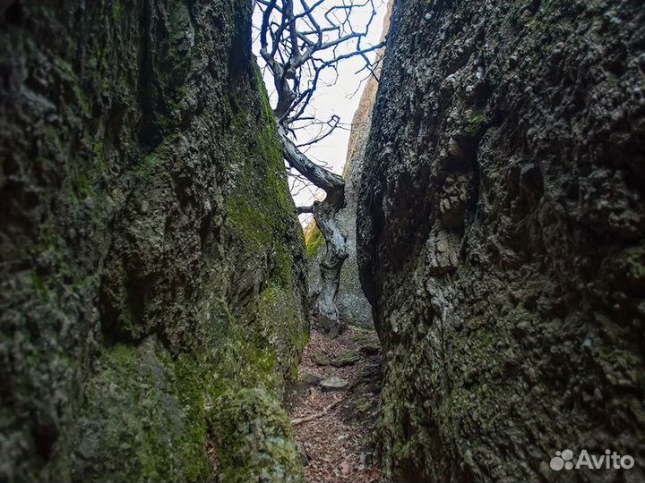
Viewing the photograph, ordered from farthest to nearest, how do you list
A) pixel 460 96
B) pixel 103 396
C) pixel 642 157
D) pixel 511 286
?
pixel 460 96 > pixel 511 286 > pixel 103 396 > pixel 642 157

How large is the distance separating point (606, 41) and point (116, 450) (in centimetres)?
356

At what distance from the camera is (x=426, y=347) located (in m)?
3.65

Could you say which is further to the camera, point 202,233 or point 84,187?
point 202,233

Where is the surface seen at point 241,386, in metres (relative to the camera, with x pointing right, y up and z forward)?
(-0.86, -1.54, 3.97)

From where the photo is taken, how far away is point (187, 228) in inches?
134

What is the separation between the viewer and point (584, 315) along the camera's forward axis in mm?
2041

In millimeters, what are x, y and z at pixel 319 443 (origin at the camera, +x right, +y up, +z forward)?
(-35, -2280, 4230)

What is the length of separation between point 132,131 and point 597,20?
3.13 meters

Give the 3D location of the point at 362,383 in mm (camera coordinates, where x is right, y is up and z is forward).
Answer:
(607, -2161, 5703)

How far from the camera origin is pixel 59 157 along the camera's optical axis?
71.4 inches

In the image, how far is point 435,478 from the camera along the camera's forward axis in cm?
289

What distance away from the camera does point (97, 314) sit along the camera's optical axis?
2303 mm

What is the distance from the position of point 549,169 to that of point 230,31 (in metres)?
4.27

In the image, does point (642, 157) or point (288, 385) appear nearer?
point (642, 157)

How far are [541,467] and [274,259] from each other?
4.69 meters

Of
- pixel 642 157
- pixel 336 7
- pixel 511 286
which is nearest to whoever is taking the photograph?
pixel 642 157

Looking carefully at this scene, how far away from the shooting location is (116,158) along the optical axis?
8.46ft

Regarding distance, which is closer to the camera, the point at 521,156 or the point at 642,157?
the point at 642,157

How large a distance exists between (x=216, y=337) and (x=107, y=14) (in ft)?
9.14

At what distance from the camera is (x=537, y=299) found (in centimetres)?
245

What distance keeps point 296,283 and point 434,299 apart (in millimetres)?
3905

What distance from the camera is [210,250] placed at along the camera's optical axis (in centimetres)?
401
